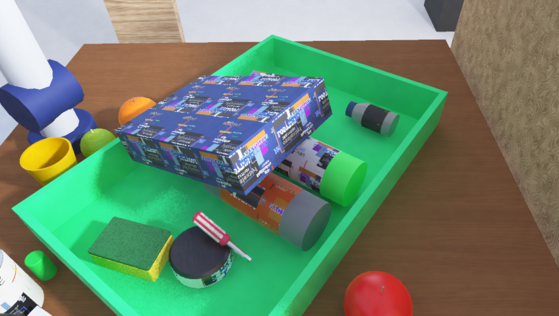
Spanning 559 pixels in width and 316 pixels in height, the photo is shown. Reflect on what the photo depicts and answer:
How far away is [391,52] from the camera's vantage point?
3.071 feet

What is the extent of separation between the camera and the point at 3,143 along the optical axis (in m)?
0.763

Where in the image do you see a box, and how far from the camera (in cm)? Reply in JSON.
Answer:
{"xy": [228, 128], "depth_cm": 48.1}

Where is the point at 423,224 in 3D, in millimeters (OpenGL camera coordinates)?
(218, -101, -585)

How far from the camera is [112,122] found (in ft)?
2.600

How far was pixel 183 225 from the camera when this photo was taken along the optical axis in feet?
1.969

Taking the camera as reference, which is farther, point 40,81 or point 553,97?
point 40,81

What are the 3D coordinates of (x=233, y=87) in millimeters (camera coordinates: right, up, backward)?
(-72, 109, -601)

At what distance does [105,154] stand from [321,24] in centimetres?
244.5

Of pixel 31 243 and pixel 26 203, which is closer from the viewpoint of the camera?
pixel 26 203

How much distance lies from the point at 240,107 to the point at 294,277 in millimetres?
244

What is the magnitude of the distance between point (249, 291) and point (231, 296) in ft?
0.080

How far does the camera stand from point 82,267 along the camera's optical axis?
1.558 feet

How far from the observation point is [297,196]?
53.4cm

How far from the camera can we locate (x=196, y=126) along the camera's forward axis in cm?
51.5

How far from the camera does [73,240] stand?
589 millimetres

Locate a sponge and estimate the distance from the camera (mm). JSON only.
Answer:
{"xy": [132, 248], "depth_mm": 532}

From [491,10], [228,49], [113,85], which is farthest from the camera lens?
[228,49]

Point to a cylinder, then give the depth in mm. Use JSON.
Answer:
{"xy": [41, 265], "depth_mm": 525}

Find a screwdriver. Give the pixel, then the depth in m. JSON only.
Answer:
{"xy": [217, 234], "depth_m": 0.519}

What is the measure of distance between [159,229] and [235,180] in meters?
0.178
